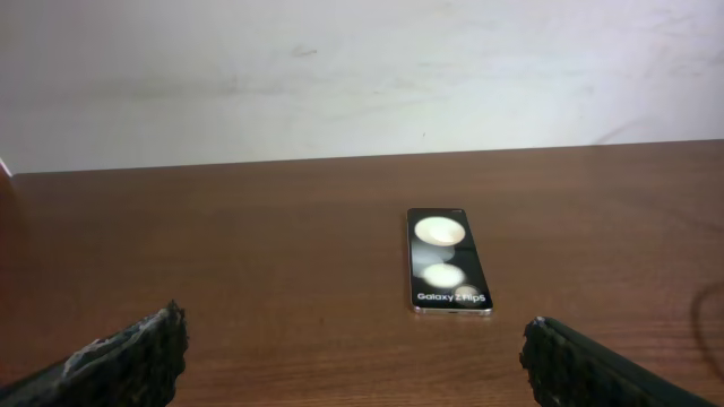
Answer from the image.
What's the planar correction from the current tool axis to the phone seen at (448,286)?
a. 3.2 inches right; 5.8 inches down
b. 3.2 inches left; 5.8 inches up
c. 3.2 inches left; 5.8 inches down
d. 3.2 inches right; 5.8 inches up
a. 3.2 inches right; 5.8 inches down
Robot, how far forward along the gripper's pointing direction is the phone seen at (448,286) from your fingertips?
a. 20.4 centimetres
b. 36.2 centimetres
a. 20.4 centimetres
